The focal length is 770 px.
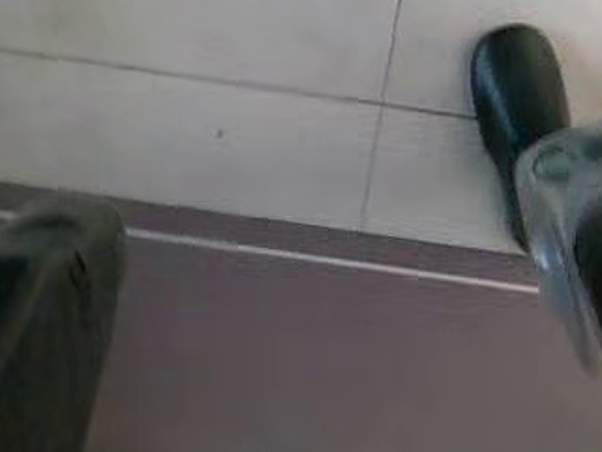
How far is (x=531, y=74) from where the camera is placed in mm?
561

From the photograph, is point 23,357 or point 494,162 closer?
point 23,357

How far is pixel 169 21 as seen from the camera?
59.7 cm

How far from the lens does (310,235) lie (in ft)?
2.153

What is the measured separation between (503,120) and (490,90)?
26mm

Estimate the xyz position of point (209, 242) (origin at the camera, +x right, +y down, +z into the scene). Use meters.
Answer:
(-0.077, 0.014, 0.648)

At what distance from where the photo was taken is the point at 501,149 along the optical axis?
58.1cm

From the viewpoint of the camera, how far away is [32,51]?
2.026 ft

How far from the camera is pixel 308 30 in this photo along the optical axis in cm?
59.3

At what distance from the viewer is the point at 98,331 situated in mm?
88

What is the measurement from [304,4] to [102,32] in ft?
0.541

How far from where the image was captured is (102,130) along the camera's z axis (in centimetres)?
63.4

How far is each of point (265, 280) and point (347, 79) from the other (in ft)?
0.597

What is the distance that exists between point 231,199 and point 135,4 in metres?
0.177

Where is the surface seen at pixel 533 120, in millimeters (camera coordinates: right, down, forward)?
(170, -77, 555)

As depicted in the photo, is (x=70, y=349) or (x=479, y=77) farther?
(x=479, y=77)

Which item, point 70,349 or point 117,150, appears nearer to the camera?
point 70,349

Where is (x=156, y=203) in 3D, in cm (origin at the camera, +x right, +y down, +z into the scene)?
(-12.2, -1.9, 64.9)

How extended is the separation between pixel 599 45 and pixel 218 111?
11.89 inches

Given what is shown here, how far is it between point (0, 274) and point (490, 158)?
573mm

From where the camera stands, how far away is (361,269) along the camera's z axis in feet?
2.154
